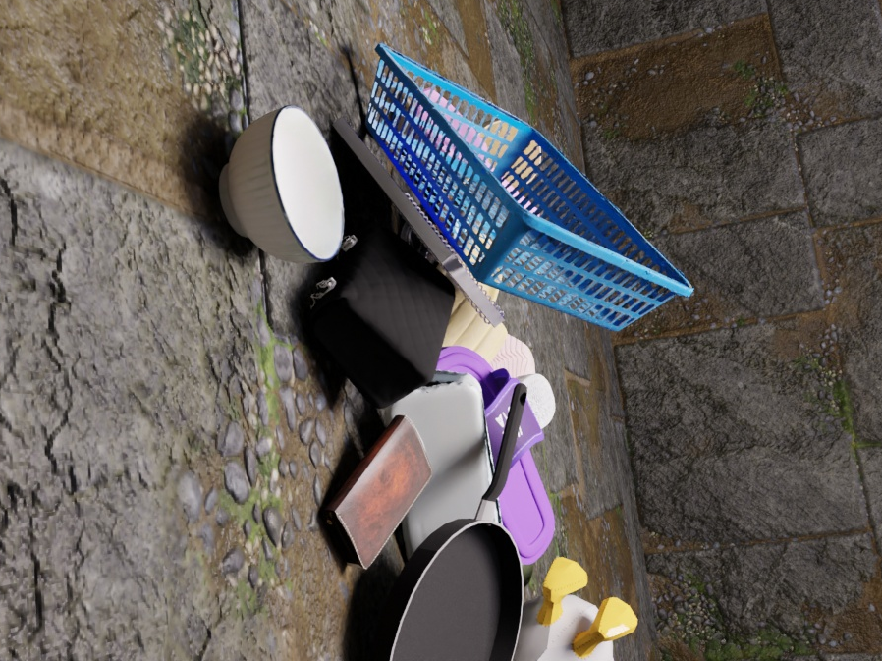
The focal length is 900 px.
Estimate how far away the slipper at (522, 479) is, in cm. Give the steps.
Edge pixels: (449, 345), (539, 559)
Real span across the view: about 24.3 cm
Apparent span = sqrt((539 - 449)^2 + (559 - 345)^2) = 232 px
Distance from the camera = focal length * real span / apparent span = 900 * 24.3 / 232 = 94.3 cm
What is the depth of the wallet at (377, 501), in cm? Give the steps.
Edge pixels: (421, 440), (343, 541)
Real span across the view: about 11.1 cm
Apparent span = sqrt((421 - 343)^2 + (541 - 440)^2) = 128 px
Distance from the camera = focal length * real span / apparent span = 900 * 11.1 / 128 = 78.0 cm
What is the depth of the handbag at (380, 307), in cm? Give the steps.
Edge pixels: (330, 265), (435, 370)
Real span across the view: about 13.6 cm
Apparent span = sqrt((435 - 330)^2 + (370 - 265)^2) = 148 px
Distance from the camera = focal length * real span / apparent span = 900 * 13.6 / 148 = 82.7 cm
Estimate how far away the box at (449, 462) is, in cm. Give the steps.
Edge pixels: (470, 375), (405, 556)
Real span across the view: about 19.1 cm
Apparent span = sqrt((470 - 405)^2 + (556 - 375)^2) = 192 px
Distance from the camera = focal length * real span / apparent span = 900 * 19.1 / 192 = 89.5 cm
